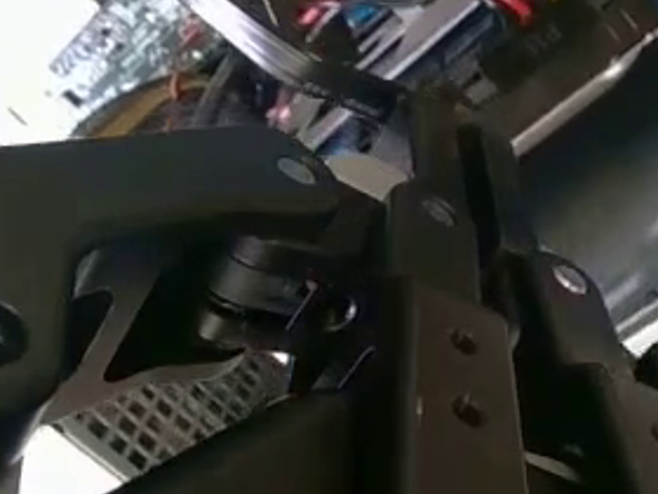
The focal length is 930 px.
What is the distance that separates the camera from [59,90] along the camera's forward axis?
1.129 feet

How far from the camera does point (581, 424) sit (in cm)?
9.4

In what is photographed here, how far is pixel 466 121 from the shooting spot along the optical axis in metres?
0.145

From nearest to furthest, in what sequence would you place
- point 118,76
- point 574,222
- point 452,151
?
point 452,151 → point 574,222 → point 118,76

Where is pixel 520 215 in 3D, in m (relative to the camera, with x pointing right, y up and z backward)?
(0.027, 0.005, -0.131)

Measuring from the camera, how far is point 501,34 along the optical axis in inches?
6.54

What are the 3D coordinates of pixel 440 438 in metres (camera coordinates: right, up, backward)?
(0.009, -0.016, -0.078)

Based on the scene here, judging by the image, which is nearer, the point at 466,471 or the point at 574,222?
the point at 466,471

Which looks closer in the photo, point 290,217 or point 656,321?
point 290,217

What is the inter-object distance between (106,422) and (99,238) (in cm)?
15.8

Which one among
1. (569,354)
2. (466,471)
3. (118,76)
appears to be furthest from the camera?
(118,76)

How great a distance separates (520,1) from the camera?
0.164 m

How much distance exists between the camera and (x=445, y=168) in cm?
12.8

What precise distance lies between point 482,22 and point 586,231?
0.267 feet

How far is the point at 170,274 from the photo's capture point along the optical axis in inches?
4.19

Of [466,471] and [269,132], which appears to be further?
[269,132]

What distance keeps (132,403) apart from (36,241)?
0.562 feet

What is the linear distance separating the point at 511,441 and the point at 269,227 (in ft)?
0.123

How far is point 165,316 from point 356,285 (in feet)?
0.072

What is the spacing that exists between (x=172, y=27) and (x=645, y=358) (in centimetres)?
24.8

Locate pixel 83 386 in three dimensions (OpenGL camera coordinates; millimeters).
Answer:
(-25, -14, -97)

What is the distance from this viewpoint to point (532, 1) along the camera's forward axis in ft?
0.532

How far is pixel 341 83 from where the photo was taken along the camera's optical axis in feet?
0.491
